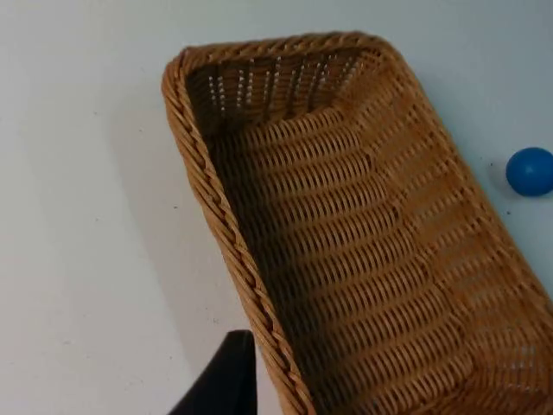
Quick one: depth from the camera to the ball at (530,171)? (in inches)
around 17.9 in
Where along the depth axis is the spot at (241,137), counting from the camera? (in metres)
around 0.402 m
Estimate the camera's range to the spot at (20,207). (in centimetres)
around 33.2 cm
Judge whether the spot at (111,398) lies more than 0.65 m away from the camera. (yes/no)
no
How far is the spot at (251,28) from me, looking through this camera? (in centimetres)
around 48.2 cm
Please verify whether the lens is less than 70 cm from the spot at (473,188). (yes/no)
yes
